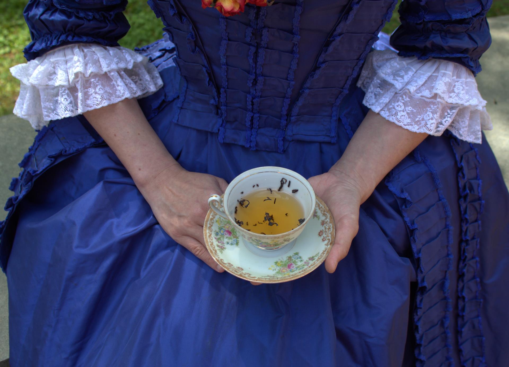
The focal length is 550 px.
Prompt: Quick one: is the teacup at (261, 183) under 7 inches wide?
Options: No | Yes
Response: Yes

Prompt: How long is the cup foot at (268, 251), as best you can tell?
Options: 0.9 inches | 1.8 inches
Response: 1.8 inches

Prompt: Guess how far the teacup at (261, 183) is from the lens.
Options: 35.2 inches | 23.5 inches
Response: 23.5 inches

Prompt: check: width of the saucer at (270, 259) < 6.9 inches?
Options: Yes | No
Response: Yes

Prompt: What distance is there between the saucer at (270, 259) and the cup foot at (268, 251)?
Response: 0.3 inches

